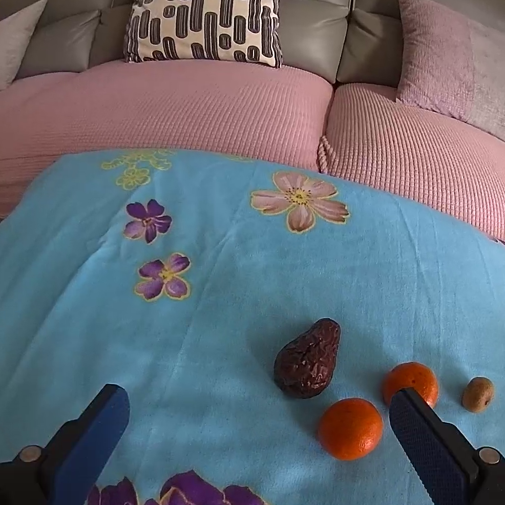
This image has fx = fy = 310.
Suppose the small tan round fruit at pixel 477,395 and the bright orange mandarin at pixel 349,432 swapped spots. In the image, which side of the bright orange mandarin at pixel 349,432 would the small tan round fruit at pixel 477,395 then be on: left or right?
a) right
b) left
b

To bring the small tan round fruit at pixel 477,395 into the middle of the view after focusing on the dark wrinkled fruit at pixel 303,364, should I tell the operator to pan left or right?
a) right
b) left
a

In a left-right mirrored copy of this photo, which side shows the bright orange mandarin at pixel 349,432, left or right?
a) right
b) left
b

